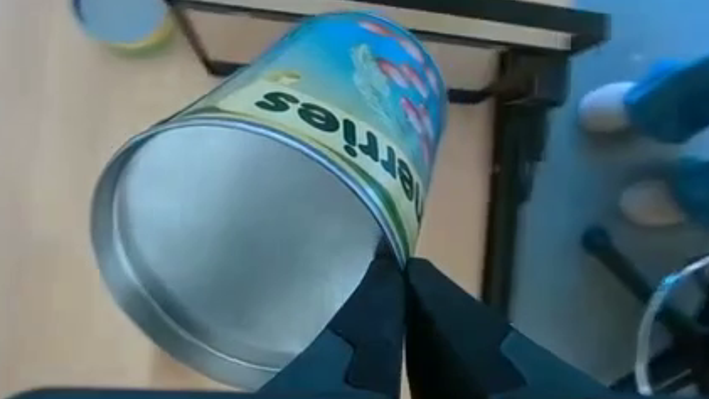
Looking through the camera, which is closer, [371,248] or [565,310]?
[371,248]

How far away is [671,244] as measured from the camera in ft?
4.116

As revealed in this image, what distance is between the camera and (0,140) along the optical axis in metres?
0.378

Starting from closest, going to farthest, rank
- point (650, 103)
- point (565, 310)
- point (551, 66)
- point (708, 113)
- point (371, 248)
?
point (371, 248), point (551, 66), point (708, 113), point (650, 103), point (565, 310)

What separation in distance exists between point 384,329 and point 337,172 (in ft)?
0.115

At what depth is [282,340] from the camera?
12.7cm

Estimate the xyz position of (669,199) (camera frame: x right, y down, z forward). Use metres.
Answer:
(0.682, 0.000, 1.184)

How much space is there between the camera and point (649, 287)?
1.174 meters

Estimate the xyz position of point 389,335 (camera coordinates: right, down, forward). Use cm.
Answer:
(0.5, 1.8, 7.2)

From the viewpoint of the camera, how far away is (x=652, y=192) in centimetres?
119.5

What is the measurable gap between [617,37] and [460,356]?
4.537 feet

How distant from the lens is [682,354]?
3.788ft

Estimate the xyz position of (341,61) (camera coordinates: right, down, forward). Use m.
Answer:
(-0.003, -0.034, 0.132)

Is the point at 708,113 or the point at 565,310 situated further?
the point at 565,310

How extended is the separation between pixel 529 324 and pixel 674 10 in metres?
0.809

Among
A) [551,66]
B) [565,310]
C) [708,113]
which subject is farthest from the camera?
[565,310]

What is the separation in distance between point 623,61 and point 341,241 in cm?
133.9

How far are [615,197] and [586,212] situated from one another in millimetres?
78

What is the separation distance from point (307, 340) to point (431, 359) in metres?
0.050

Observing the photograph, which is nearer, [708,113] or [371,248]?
[371,248]

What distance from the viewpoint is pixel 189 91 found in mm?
396

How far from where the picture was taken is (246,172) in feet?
0.374

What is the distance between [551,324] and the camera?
121.5 centimetres
